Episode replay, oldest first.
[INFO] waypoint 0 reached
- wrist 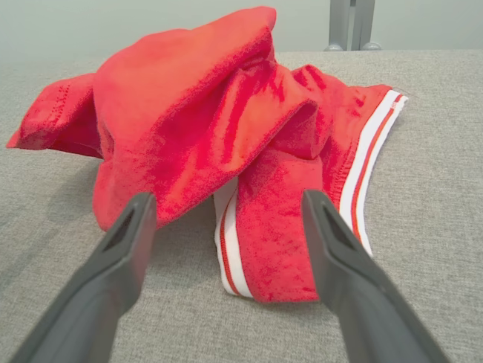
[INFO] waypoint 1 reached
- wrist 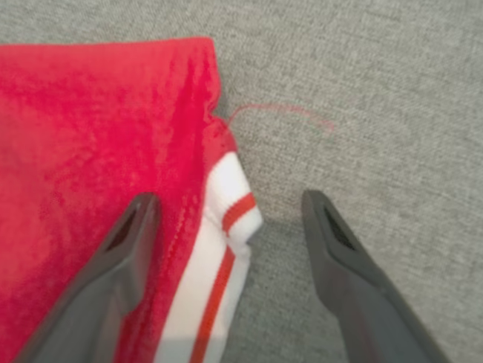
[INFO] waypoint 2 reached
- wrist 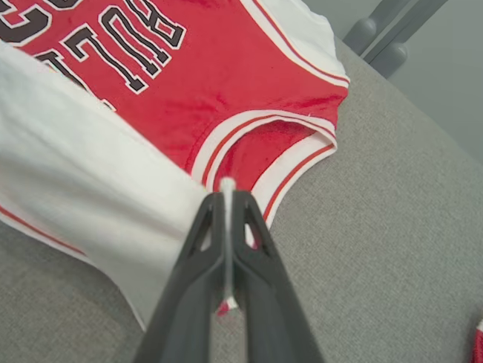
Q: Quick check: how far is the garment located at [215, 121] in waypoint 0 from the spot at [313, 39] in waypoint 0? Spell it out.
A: sixty-three centimetres
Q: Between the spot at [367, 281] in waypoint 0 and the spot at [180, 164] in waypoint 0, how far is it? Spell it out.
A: twelve centimetres
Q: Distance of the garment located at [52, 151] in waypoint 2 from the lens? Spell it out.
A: twelve centimetres
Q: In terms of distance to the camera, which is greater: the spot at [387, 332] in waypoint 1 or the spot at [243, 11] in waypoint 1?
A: the spot at [243, 11] in waypoint 1
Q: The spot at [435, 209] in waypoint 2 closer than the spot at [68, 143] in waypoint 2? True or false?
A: false
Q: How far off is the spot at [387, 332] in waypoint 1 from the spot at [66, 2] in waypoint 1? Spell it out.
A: fourteen centimetres
